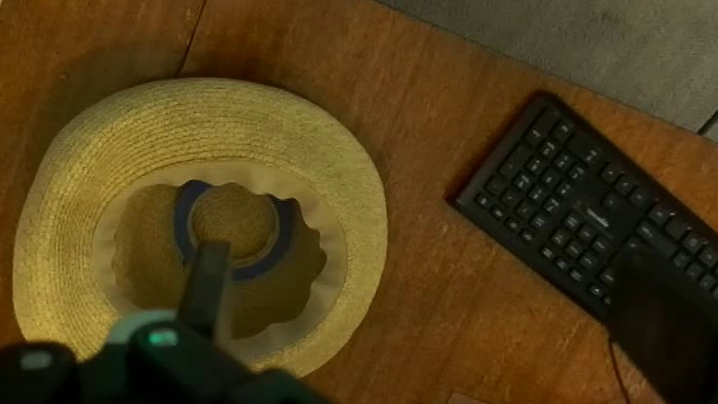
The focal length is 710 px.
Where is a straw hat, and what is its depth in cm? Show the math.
Location: (200, 159)
Edges: (24, 209), (385, 236)
Apparent span = √((385 − 24)² + (236 − 209)²) = 362 px
Real span ≈ 30.0 cm
Distance = focal length × real span ÷ apparent span = 710 × 30.0 ÷ 362 = 58.8 cm
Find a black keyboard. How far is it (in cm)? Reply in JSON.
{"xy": [557, 196], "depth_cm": 66.6}
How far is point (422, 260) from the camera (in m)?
0.691
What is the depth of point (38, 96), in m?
0.633
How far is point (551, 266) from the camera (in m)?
0.679
